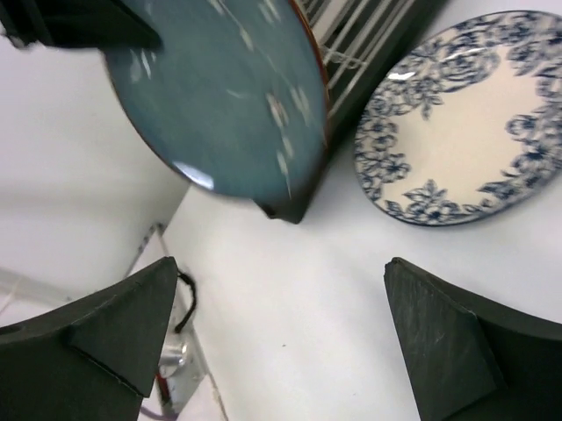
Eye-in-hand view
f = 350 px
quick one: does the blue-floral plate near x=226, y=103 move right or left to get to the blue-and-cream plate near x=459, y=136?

right

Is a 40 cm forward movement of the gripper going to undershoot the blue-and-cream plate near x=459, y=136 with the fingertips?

no

